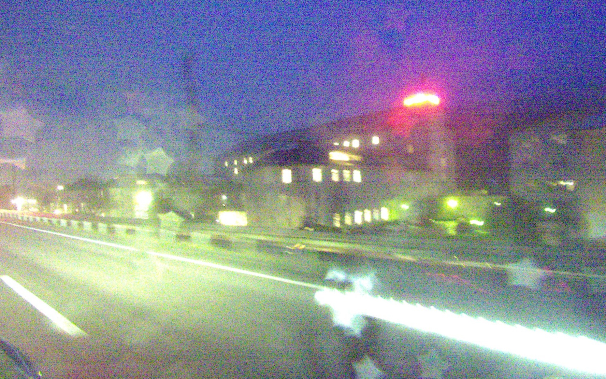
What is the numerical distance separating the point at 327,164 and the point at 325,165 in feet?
3.42

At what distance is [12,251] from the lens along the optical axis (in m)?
10.2

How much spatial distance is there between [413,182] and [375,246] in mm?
72655

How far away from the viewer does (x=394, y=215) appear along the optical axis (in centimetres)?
6810

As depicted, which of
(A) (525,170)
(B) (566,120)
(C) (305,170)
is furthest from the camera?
(A) (525,170)

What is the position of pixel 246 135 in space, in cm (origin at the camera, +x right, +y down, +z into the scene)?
(-353, -327, 2111)

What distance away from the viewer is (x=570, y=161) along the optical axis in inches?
2475

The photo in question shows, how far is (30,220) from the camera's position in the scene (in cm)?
2435

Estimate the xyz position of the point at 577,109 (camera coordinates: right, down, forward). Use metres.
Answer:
(48.39, -13.64, 61.58)

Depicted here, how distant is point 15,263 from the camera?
831 cm

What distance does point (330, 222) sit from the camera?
52508mm

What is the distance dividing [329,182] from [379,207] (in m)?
15.7

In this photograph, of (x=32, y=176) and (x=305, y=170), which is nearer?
(x=305, y=170)

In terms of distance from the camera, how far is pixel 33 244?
1196cm

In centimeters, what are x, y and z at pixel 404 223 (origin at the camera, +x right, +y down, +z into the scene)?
(1887, 615, 6351)

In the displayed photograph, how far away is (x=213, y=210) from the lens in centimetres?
6938

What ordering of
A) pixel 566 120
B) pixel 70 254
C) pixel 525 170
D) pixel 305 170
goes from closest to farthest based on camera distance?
pixel 70 254
pixel 305 170
pixel 566 120
pixel 525 170

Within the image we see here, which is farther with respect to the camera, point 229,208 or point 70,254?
point 229,208

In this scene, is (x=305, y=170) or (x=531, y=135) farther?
(x=531, y=135)

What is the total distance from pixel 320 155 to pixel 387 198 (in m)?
18.7

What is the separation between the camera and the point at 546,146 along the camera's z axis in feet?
214

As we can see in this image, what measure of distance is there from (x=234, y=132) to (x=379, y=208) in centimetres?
4789

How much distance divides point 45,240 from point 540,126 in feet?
254
